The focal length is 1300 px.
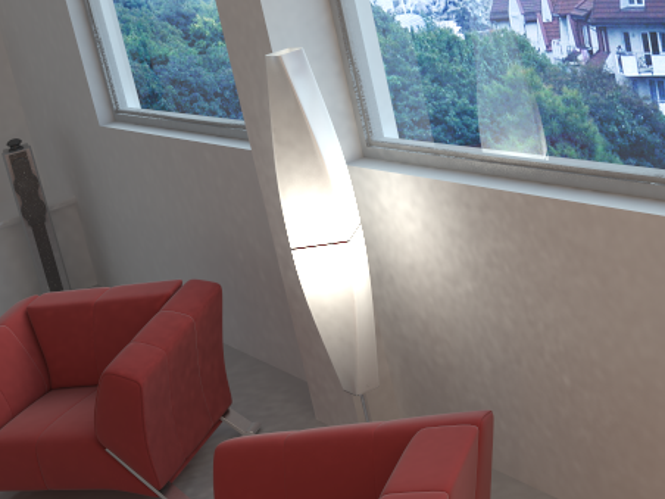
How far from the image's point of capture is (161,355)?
5.37m

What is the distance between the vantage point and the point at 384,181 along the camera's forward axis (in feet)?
17.1

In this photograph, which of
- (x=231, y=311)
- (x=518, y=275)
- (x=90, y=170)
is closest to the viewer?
(x=518, y=275)

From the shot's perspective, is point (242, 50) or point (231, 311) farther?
point (231, 311)

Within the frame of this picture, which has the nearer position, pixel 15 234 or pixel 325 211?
pixel 325 211

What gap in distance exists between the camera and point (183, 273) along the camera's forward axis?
24.4 feet

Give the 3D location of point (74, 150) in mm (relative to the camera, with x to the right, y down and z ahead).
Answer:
(-1680, -643, 8379)

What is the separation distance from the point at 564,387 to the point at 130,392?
169cm

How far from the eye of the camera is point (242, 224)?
651 cm

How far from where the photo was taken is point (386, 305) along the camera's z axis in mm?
5542

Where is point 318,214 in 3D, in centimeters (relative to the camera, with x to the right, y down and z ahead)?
(-5, -13, 489)

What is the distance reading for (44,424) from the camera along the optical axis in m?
5.57

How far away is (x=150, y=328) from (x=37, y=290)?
338 centimetres

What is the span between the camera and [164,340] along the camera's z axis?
5.46 metres

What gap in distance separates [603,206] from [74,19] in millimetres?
4378

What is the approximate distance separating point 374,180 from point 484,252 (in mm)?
675

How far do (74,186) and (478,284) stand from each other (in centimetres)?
440

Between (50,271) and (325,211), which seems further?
(50,271)

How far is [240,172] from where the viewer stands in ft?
20.7

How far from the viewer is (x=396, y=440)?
4.06m

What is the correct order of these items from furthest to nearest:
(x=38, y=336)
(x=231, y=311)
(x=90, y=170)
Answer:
(x=90, y=170)
(x=231, y=311)
(x=38, y=336)

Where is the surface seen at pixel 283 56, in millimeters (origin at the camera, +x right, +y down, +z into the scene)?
(-181, -704, 4765)

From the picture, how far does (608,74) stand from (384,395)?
207cm
